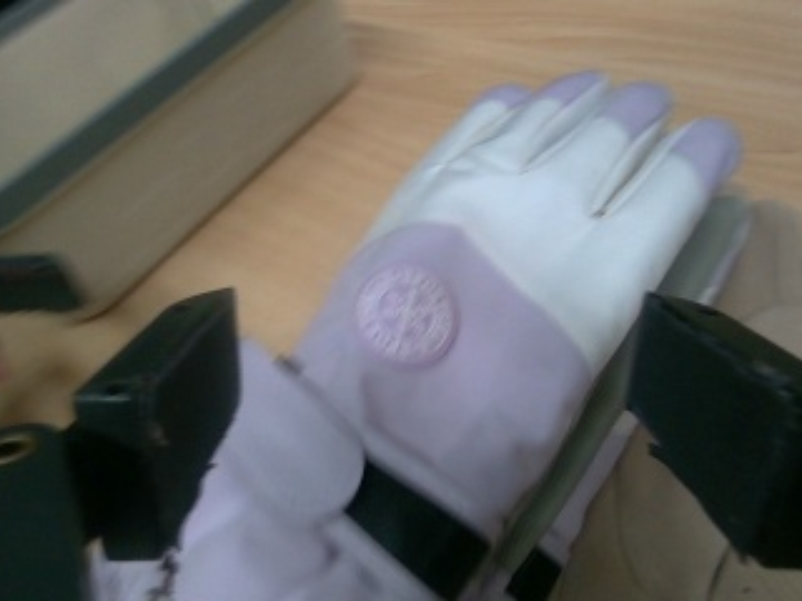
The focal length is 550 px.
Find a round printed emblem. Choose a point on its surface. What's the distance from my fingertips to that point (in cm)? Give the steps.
Where the fingertips would meet: pixel (423, 331), depth ≈ 11.2 cm
Round printed emblem: pixel (404, 306), depth ≈ 14.8 cm
Forward = object depth - fingertip depth = 14.8 - 11.2 = 3.6 cm
Right of the fingertips ≈ -0.2 cm
Down from the fingertips ≈ -0.5 cm
Distance = sqrt(forward^2 + right^2 + down^2) = sqrt(3.6^2 + (-0.2)^2 + (-0.5)^2) = 3.6 cm
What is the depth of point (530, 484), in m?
0.111
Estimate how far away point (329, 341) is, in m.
0.154
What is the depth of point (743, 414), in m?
0.069
